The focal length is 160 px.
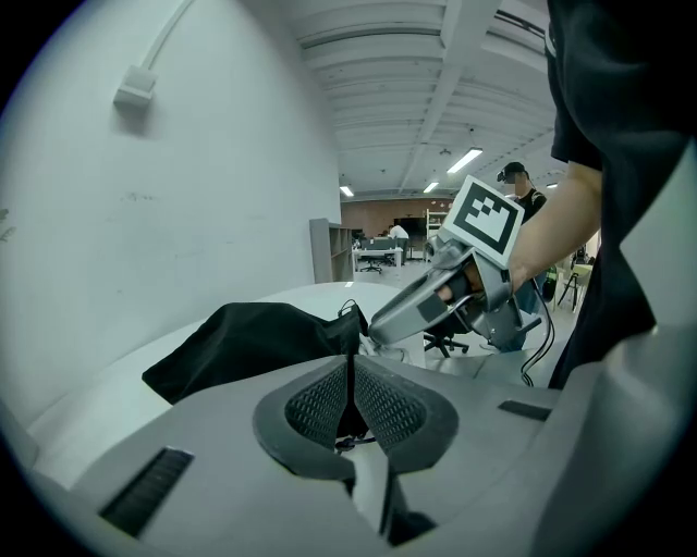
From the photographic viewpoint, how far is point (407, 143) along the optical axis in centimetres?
239.3

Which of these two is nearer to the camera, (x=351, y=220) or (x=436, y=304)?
(x=436, y=304)

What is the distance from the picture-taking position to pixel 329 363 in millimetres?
93

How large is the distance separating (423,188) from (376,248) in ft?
7.21

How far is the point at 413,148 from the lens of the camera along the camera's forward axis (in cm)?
255.0

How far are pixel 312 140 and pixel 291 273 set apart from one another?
104.8cm

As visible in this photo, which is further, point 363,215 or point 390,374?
point 363,215

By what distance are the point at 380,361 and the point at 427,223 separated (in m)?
4.85

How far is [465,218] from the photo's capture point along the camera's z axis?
0.12m

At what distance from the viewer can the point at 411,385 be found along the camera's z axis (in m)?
0.07

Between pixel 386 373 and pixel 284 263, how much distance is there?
0.81m

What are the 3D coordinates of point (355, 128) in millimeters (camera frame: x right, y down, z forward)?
(93, -2296, 2053)

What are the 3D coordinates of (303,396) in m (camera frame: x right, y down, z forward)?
(-0.022, 0.057, 0.065)

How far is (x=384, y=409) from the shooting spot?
73mm

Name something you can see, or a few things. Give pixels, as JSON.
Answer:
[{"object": "bag", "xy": [245, 342]}]

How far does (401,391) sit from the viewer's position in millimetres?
65

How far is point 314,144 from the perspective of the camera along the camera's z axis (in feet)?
3.58

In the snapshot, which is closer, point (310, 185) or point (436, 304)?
point (436, 304)
